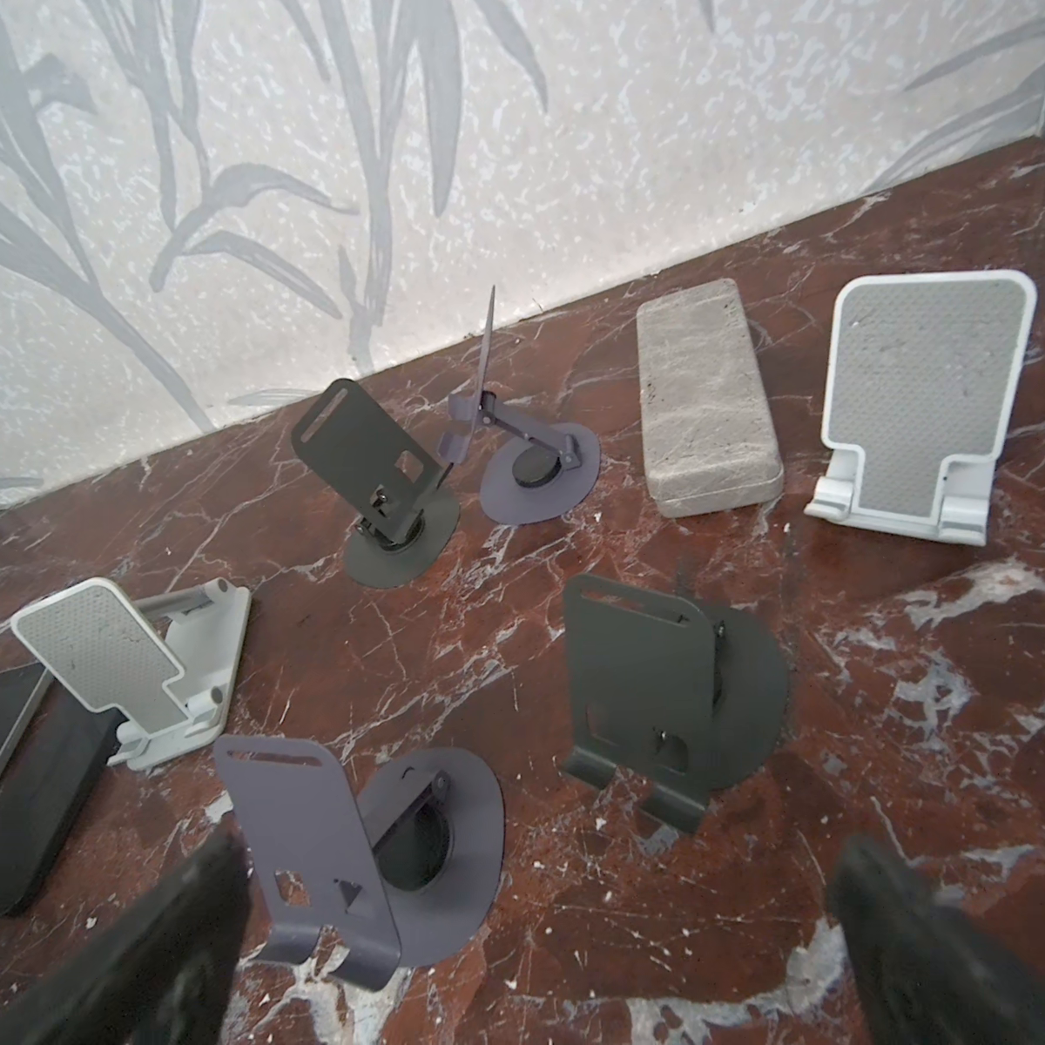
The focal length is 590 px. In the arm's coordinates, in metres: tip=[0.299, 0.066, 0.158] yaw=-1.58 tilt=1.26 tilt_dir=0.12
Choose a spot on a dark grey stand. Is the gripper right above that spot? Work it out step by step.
Dark grey stand: at (678, 665)
Spot straight below the gripper: (703, 1009)
Error right in the image: about 0.018 m (as if seen from straight overhead; perspective puts the point's pixel left of the landing spot)
Error up in the image: about 0.080 m
Image right, in the arm's axes = (cos(yaw), sin(yaw)) = (cos(-1.58), sin(-1.58)) = (-0.009, -1.000)
Image up, in the arm's axes = (-sin(yaw), cos(yaw)) = (1.000, -0.009)
Move = error right * image right + error up * image up = 0.018 * (-0.009, -1.000) + 0.080 * (1.000, -0.009) = (0.080, -0.019) m
Target = tip + move = (0.299, 0.066) + (0.080, -0.019) = (0.379, 0.047) m
Distance to move = sqrt(0.080^2 + (-0.019)^2) = 0.082 m
Lined up (within 0.02 m)? 0.082 >= 0.02, so no
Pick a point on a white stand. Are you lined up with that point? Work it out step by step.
White stand: at (167, 680)
Spot straight below the gripper: (703, 1009)
Error right in the image: about -0.263 m
Error up in the image: about 0.141 m
Image right, in the arm's axes = (cos(yaw), sin(yaw)) = (cos(-1.58), sin(-1.58)) = (-0.009, -1.000)
Image up, in the arm's axes = (-sin(yaw), cos(yaw)) = (1.000, -0.009)
Move = error right * image right + error up * image up = -0.263 * (-0.009, -1.000) + 0.141 * (1.000, -0.009) = (0.143, 0.262) m
Target = tip + move = (0.299, 0.066) + (0.143, 0.262) = (0.442, 0.328) m
Distance to move = sqrt(0.143^2 + 0.262^2) = 0.298 m
Lined up (within 0.02 m)? 0.298 >= 0.02, so no
